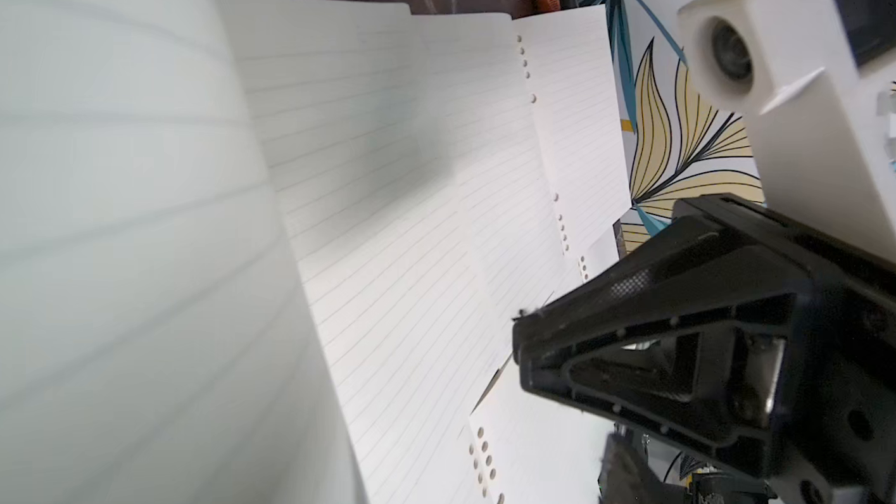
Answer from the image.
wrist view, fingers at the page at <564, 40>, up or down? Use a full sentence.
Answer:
To be aimed dead at the page at <564, 40>, I should move in my camera view up.
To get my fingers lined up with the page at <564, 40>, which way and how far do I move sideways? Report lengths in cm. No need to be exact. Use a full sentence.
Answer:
With respect to the gripper tips, the lateral displacement of the page at <564, 40> is 8 cm right.
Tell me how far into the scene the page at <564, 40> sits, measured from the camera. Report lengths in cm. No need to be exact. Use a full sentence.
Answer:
Seen from the camera, the page at <564, 40> lies at a depth of 40 cm.
